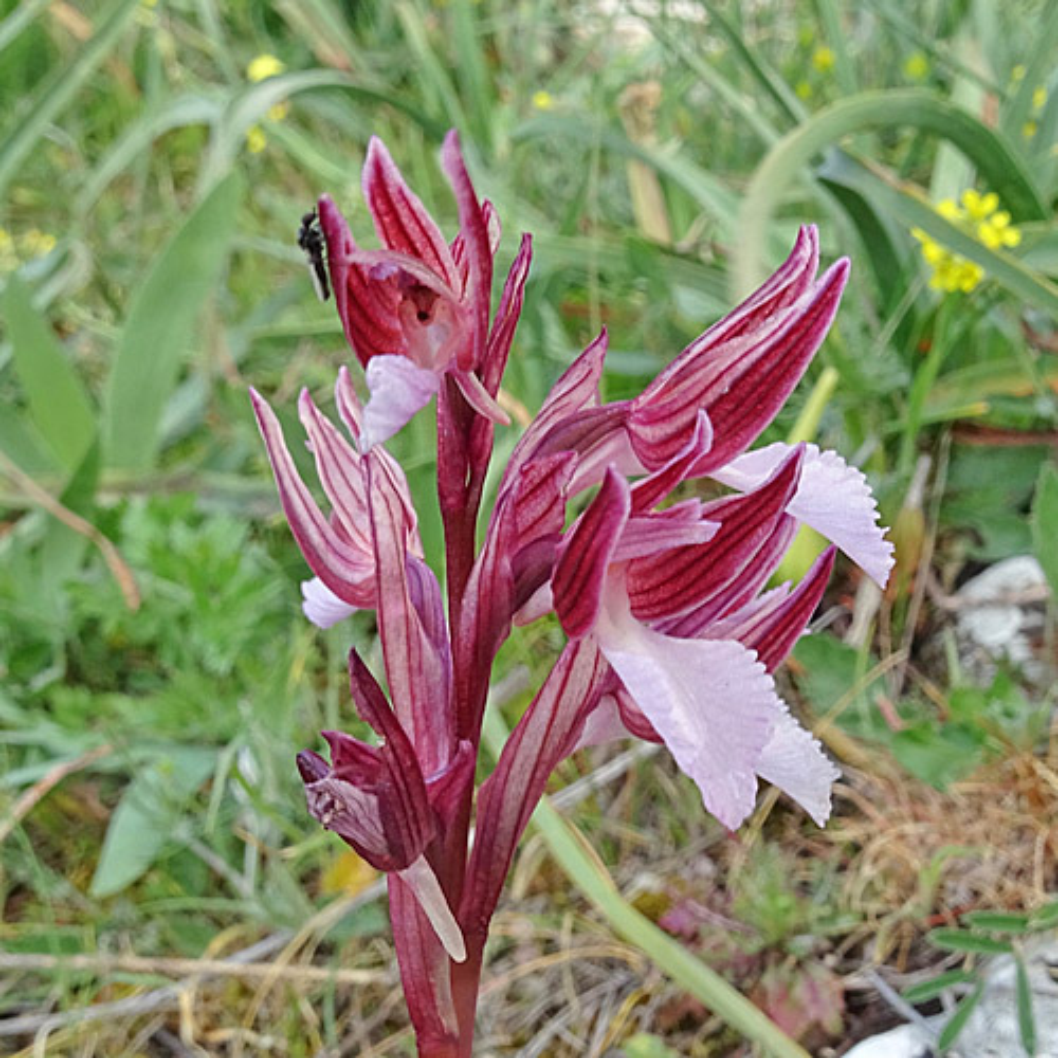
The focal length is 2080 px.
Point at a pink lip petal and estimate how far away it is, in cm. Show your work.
Pixel: (697, 703)
Edge pixels: (608, 589), (756, 794)
Apparent span = √((756 - 608)² + (794 - 589)²) = 253 px
Actual span ≈ 1.9 cm
Depth = focal length · actual span / apparent span = 2080 · 1.9 / 253 = 15.6 cm
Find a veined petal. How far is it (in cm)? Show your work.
Pixel: (409, 631)
Edge pixels: (371, 453), (439, 767)
Apparent span = √((439 - 371)² + (767 - 453)²) = 321 px
Actual span ≈ 2.6 cm
Depth = focal length · actual span / apparent span = 2080 · 2.6 / 321 = 16.8 cm
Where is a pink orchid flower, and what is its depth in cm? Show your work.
Pixel: (415, 295)
Edge pixels: (379, 140), (424, 403)
Apparent span = √((424 - 379)² + (403 - 140)²) = 267 px
Actual span ≈ 2.1 cm
Depth = focal length · actual span / apparent span = 2080 · 2.1 / 267 = 16.4 cm
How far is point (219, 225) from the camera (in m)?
0.33
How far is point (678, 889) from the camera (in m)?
0.25
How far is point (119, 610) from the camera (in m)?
0.30
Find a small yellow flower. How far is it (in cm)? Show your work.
Pixel: (974, 225)
Edge pixels: (934, 286), (997, 195)
Apparent span = √((997 - 934)² + (286 - 195)²) = 111 px
Actual span ≈ 1.5 cm
Depth = focal length · actual span / apparent span = 2080 · 1.5 / 111 = 28.1 cm
